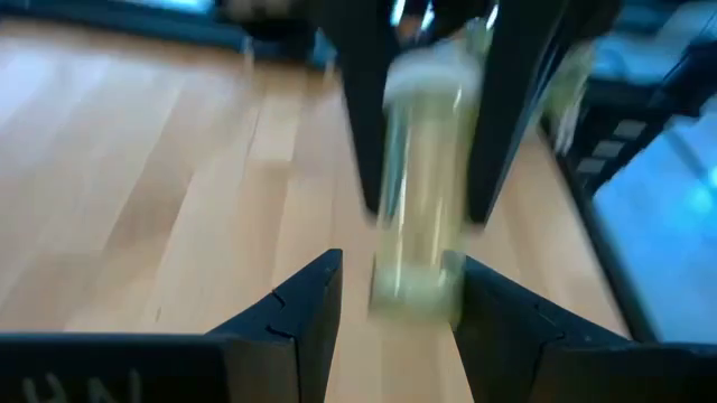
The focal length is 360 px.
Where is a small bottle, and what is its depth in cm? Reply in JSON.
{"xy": [434, 73], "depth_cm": 9.9}
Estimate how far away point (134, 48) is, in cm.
47.9
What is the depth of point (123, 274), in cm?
29.3
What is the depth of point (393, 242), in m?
0.094
